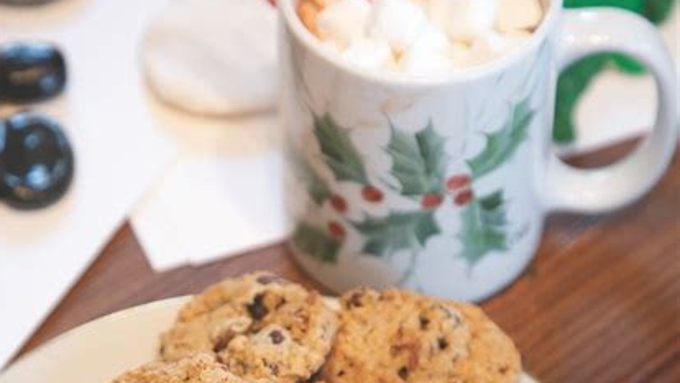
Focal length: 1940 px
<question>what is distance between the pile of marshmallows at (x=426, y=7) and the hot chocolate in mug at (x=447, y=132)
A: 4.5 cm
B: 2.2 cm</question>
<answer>A</answer>
